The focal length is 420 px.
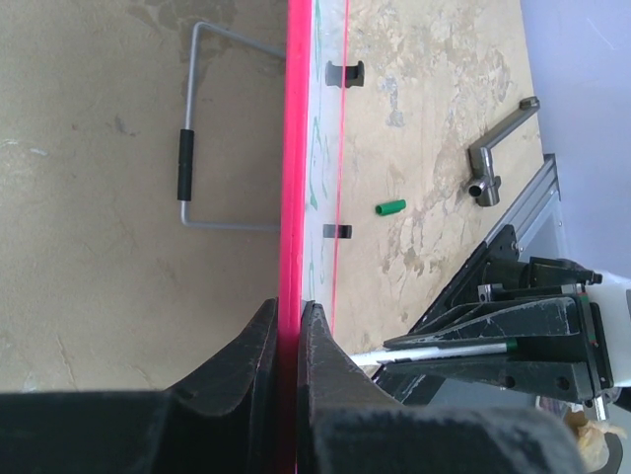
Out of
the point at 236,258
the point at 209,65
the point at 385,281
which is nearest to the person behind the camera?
the point at 209,65

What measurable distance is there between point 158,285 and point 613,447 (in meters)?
1.753

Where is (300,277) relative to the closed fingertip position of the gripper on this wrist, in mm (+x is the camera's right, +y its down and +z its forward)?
(4, -15, -35)

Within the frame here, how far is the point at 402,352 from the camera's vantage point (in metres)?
0.294

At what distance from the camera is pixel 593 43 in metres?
0.631

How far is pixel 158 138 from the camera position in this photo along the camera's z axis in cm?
31.1

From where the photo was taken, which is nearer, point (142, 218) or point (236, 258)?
point (142, 218)

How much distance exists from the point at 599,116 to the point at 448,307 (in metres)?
0.414

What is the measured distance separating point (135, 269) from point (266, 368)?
25.3 cm

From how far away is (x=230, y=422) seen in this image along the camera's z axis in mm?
50

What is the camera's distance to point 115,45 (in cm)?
28.6

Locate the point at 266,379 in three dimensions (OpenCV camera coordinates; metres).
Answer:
(-0.010, 0.029, 0.085)

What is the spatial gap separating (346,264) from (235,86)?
0.211 metres

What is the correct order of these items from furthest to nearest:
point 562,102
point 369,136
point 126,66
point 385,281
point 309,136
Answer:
1. point 562,102
2. point 385,281
3. point 369,136
4. point 126,66
5. point 309,136

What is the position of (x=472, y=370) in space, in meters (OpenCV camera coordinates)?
(0.102, 0.087, 0.274)

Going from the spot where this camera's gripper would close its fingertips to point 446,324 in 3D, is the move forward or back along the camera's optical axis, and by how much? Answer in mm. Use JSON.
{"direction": "forward", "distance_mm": 155}

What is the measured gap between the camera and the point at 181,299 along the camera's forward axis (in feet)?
1.102

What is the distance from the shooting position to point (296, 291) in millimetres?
113

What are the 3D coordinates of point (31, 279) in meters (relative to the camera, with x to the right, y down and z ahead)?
(-0.182, 0.027, 0.267)

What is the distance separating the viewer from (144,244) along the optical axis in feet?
1.024

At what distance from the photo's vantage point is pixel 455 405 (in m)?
0.033

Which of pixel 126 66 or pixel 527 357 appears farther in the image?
pixel 126 66

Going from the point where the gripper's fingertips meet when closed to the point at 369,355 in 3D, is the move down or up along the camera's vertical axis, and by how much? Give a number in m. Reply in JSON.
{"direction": "down", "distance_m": 0.059}

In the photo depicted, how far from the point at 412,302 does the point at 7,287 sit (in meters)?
0.428

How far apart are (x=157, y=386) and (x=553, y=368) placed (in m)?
0.279

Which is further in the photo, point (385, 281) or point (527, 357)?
point (385, 281)

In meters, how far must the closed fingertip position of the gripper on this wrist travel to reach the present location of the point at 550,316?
0.177
